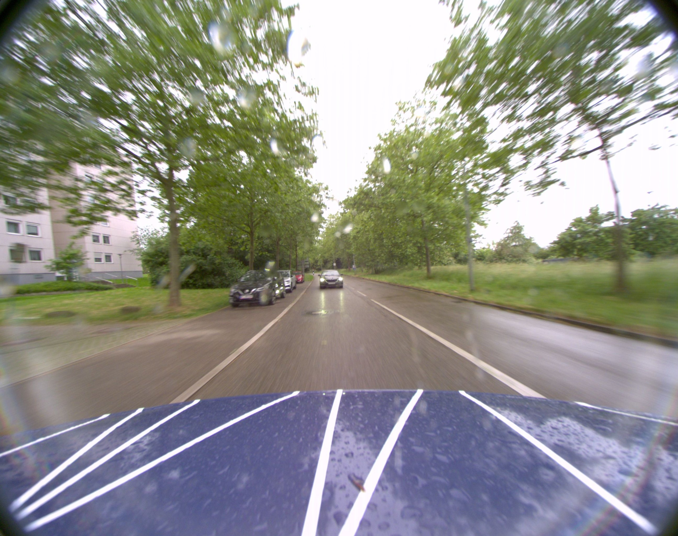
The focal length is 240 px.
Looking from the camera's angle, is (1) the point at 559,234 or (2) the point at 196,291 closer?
(2) the point at 196,291

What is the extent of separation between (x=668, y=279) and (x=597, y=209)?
34526mm

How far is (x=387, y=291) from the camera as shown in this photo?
1542 cm

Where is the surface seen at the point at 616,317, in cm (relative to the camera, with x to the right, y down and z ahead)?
(652, 110, 561)

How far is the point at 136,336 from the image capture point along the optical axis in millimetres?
6627

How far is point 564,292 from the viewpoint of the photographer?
340 inches

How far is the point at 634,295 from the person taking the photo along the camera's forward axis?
6.69 metres

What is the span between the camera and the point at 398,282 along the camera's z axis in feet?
63.5

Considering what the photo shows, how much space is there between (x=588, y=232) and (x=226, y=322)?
41.2 m

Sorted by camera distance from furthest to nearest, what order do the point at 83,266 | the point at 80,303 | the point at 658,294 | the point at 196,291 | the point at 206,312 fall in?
the point at 83,266 > the point at 196,291 > the point at 80,303 > the point at 206,312 > the point at 658,294

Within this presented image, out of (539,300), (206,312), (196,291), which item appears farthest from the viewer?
(196,291)

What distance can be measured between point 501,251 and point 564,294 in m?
52.3

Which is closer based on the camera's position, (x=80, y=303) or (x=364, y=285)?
(x=80, y=303)

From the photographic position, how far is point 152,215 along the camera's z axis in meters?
11.5

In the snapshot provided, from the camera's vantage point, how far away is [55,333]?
24.5 feet

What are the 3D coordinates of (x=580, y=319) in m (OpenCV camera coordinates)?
(5.81, 1.19, 5.75)

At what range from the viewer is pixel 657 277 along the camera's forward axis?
6644 mm

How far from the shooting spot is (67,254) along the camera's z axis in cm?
2511

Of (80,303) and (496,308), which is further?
(80,303)

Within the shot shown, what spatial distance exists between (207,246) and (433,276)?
20220mm

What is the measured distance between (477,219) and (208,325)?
20040mm

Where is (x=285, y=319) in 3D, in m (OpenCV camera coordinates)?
(-1.84, 1.66, 8.04)

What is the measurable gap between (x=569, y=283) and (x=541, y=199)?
350 centimetres
